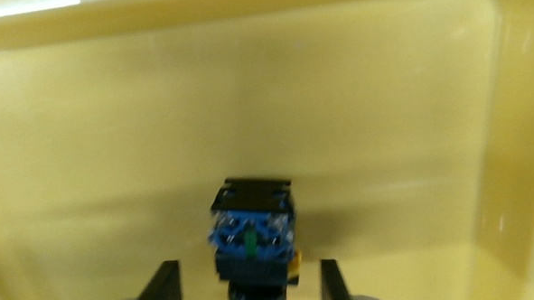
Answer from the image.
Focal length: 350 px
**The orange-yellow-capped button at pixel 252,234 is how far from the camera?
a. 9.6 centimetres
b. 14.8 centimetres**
b

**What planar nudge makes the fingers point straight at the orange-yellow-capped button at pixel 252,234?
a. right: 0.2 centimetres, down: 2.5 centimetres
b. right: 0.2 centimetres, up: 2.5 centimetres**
b

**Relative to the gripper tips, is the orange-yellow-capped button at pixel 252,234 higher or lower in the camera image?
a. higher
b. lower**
a

